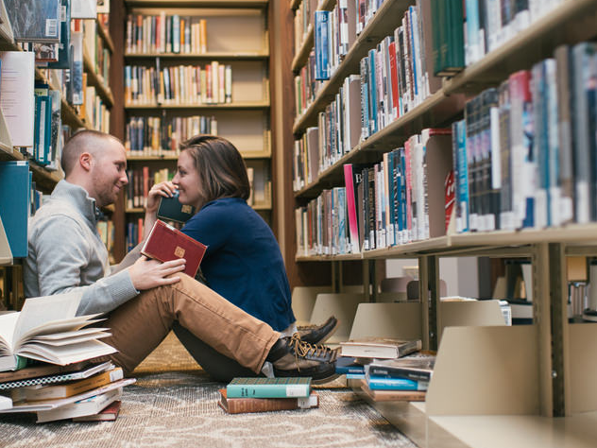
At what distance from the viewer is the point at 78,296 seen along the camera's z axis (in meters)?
1.92

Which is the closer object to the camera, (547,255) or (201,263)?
(547,255)

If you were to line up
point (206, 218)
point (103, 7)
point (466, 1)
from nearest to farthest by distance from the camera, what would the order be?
point (466, 1) → point (206, 218) → point (103, 7)

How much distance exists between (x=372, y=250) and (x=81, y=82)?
1868mm

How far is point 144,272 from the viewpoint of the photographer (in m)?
2.04

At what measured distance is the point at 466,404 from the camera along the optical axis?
55.3 inches

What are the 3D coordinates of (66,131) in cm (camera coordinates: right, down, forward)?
(-110, -44, 341)

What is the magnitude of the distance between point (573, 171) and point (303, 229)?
3.26m

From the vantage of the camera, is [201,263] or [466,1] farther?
[201,263]

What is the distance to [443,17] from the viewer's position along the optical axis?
1460 millimetres

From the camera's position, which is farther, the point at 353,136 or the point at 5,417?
the point at 353,136

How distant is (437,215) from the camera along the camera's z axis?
70.1 inches

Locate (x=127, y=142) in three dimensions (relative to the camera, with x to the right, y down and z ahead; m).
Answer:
(-1.24, -0.59, 5.20)

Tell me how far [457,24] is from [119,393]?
4.20ft

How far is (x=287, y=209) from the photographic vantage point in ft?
15.2

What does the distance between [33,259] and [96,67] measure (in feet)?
7.86

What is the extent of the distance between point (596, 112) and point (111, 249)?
4386 mm

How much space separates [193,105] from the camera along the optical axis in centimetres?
523

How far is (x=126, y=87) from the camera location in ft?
17.1

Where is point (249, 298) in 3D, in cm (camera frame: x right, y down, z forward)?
(-16, 25, 241)

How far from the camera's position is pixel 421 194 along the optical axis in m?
1.82

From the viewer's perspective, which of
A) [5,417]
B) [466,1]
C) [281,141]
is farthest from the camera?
[281,141]

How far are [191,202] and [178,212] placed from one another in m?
0.12
